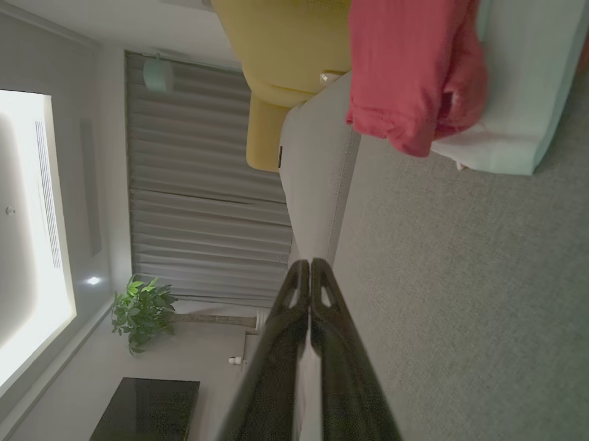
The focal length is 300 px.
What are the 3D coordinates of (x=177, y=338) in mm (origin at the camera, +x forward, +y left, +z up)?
(3518, 1390, -1398)

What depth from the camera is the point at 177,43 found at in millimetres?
2668

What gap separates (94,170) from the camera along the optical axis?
3542mm

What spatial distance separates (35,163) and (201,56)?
1.776m

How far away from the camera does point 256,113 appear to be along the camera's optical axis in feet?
9.266

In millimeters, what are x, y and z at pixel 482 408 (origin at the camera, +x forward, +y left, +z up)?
(138, -94, -95)

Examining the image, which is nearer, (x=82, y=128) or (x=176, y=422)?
(x=176, y=422)

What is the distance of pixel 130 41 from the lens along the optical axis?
2.861 meters

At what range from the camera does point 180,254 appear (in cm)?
416.5

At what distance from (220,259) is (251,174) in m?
1.254

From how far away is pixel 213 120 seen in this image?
3.739 metres

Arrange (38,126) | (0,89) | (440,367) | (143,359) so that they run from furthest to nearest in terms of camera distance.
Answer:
(143,359) → (38,126) → (0,89) → (440,367)

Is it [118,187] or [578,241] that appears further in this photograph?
[118,187]

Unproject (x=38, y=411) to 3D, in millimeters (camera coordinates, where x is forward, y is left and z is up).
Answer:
(2412, 2167, -1612)

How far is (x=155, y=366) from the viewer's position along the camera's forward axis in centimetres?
306.9

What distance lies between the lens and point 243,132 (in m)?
3.798

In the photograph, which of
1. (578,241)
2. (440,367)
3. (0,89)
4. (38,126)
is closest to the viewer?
(578,241)

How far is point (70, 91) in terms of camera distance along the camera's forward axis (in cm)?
302.0

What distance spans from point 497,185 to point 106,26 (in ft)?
9.883

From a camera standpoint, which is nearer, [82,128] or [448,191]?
[448,191]

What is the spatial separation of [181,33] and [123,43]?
48.83 inches

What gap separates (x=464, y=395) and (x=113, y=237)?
4.465 metres

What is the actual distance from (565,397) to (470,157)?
0.361 ft
